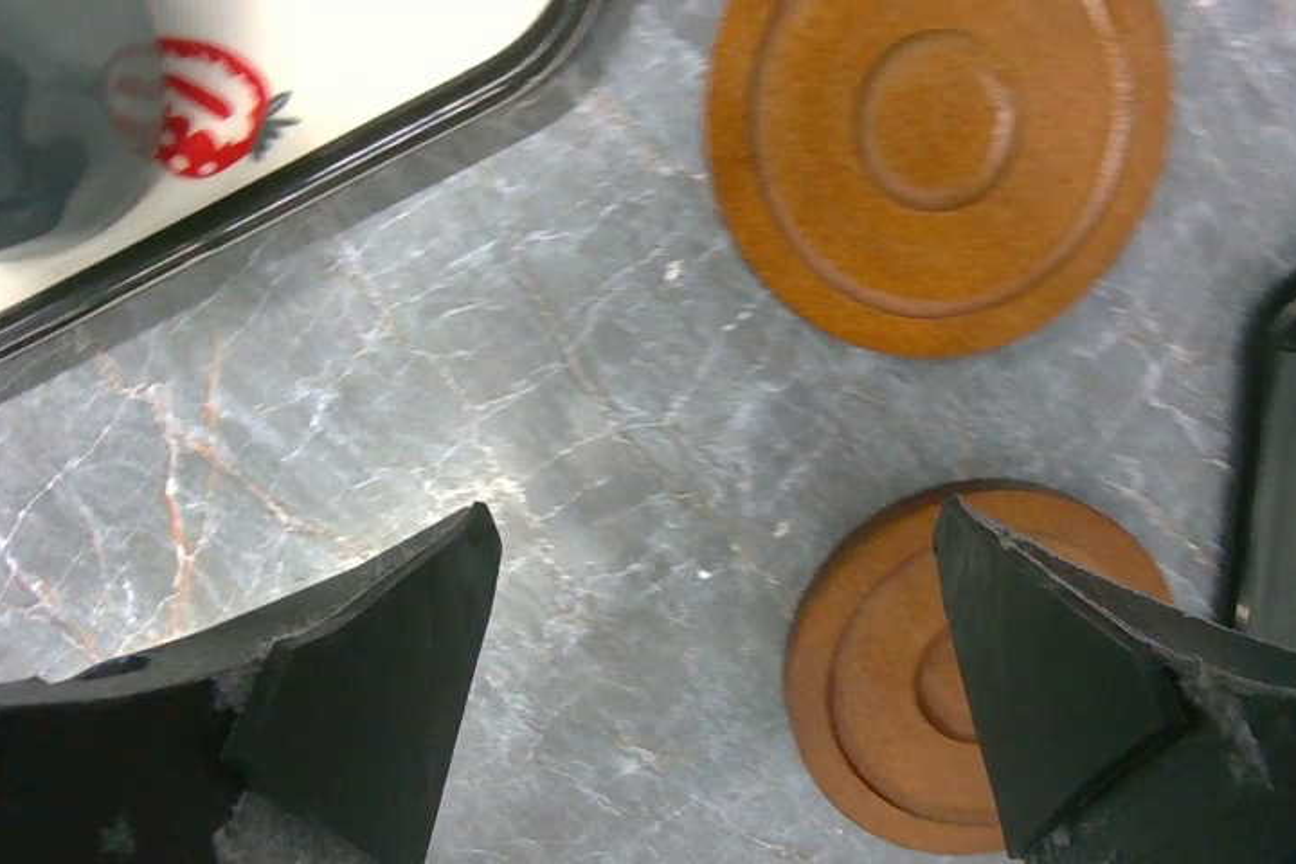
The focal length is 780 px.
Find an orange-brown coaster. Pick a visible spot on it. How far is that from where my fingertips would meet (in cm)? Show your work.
Where the fingertips would meet: pixel (714, 522), depth ≈ 15.0 cm
Orange-brown coaster: pixel (936, 130), depth ≈ 18.2 cm
Forward = object depth - fingertip depth = 18.2 - 15.0 = 3.2 cm
Right of the fingertips ≈ 5.2 cm
Down from the fingertips ≈ -8.8 cm
Straight-line distance = sqrt(forward^2 + right^2 + down^2) = sqrt(3.2^2 + 5.2^2 + (-8.8)^2) = 10.7 cm
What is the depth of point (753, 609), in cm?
21.3
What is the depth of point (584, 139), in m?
0.184
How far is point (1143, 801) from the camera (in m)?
0.078
